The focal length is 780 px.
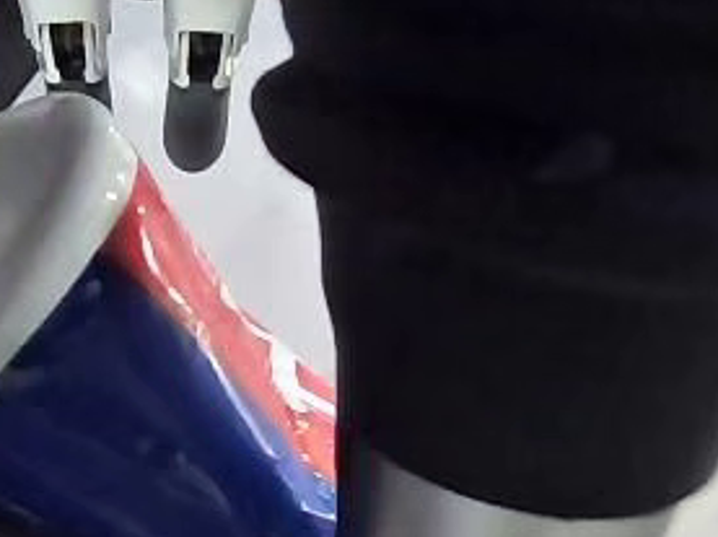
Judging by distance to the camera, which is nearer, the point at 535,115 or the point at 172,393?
the point at 535,115

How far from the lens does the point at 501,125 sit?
51 mm

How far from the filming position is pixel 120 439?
0.077 m

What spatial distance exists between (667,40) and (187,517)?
0.061 metres

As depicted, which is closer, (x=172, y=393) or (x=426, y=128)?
(x=426, y=128)

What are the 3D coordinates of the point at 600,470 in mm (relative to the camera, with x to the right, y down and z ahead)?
(18, 16, 65)

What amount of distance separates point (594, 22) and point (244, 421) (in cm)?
5.2

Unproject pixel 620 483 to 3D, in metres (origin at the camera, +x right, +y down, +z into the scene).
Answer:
(0.020, 0.017, 0.066)

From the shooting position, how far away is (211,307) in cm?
8.4

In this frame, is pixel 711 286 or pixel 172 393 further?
pixel 172 393

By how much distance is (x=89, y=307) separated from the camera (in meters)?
0.076

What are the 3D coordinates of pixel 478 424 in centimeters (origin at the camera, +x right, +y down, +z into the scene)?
(0.9, 1.2, 6.3)

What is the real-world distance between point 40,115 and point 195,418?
0.037 m

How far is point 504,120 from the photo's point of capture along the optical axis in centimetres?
5.1

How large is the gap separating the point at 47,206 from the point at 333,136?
37 mm

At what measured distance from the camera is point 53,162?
3.09 inches

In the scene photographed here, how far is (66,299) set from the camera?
76 mm

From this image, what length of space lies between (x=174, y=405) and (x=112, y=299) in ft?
0.041

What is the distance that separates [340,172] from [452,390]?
19 mm

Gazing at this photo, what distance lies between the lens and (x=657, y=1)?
0.045 metres

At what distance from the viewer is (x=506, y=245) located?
5.3cm
